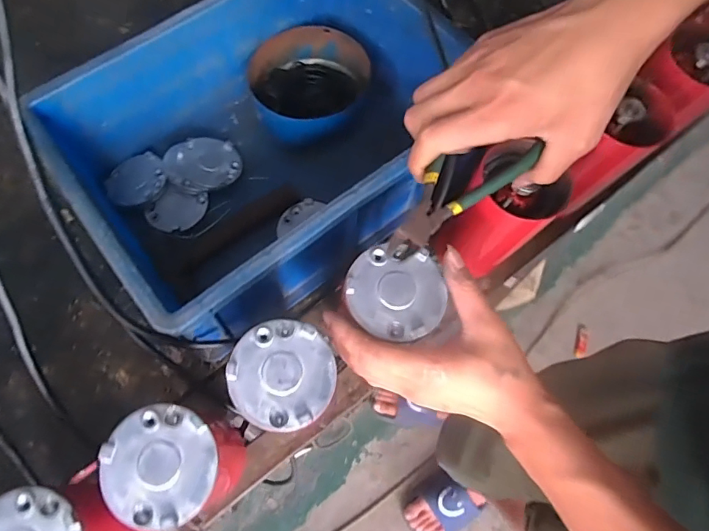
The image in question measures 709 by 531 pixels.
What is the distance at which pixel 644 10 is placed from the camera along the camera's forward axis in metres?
0.284

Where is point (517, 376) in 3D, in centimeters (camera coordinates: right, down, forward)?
(11.4, 7.8, 35.3)

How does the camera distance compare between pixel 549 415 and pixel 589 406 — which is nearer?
pixel 549 415

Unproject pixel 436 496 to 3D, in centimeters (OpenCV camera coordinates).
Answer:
(19.5, 56.0, 119.1)

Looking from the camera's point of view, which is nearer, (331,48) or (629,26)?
(629,26)

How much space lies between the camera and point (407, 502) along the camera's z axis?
120.4 cm

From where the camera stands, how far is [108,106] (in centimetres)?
50.1

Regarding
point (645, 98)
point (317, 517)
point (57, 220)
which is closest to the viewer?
point (57, 220)

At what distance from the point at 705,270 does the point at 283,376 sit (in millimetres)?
1637

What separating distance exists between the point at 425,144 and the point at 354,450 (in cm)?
107.4

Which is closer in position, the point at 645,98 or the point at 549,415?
the point at 549,415

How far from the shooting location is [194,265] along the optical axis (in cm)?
51.3

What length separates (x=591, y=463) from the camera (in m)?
0.326

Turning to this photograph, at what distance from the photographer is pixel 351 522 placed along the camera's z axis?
3.898 feet

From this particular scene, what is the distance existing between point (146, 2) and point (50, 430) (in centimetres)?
62.7

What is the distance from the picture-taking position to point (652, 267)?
152.9 centimetres

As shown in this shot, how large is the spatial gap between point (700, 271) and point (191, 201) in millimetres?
1567

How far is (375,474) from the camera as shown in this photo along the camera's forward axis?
124.0 cm

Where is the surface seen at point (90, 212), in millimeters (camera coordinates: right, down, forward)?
(-231, -47, 401)

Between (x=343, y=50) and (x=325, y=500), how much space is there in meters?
1.036

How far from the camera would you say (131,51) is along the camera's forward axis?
0.475m

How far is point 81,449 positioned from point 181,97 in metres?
0.410

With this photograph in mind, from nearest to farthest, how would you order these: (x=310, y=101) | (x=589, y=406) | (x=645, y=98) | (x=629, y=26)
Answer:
(x=629, y=26) < (x=645, y=98) < (x=589, y=406) < (x=310, y=101)
